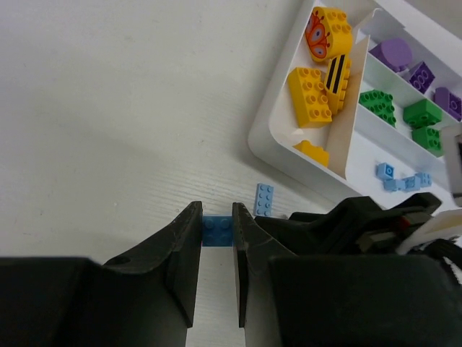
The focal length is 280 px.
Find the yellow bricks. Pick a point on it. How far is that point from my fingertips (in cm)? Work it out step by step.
Where the fingertips would meet: pixel (221, 208), depth ≈ 14.9 cm
Yellow bricks: pixel (310, 90), depth ≈ 30.4 cm
Forward = object depth - fingertip depth = 30.4 - 14.9 = 15.5 cm
Right of the fingertips ≈ 9.0 cm
Down from the fingertips ≈ -11.0 cm
Total distance = sqrt(forward^2 + right^2 + down^2) = sqrt(15.5^2 + 9.0^2 + (-11.0)^2) = 21.0 cm
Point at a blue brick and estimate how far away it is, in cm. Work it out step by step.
Position in the image: (216, 230)
Opposite edges: (217, 215), (217, 246)
Span in the image = 246 - 215 = 31 px
True span ≈ 1.5 cm
Distance = focal length * true span / span in the image = 280 * 1.5 / 31 = 13.5 cm
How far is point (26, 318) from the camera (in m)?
0.029
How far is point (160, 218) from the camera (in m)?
0.231
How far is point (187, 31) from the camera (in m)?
0.284
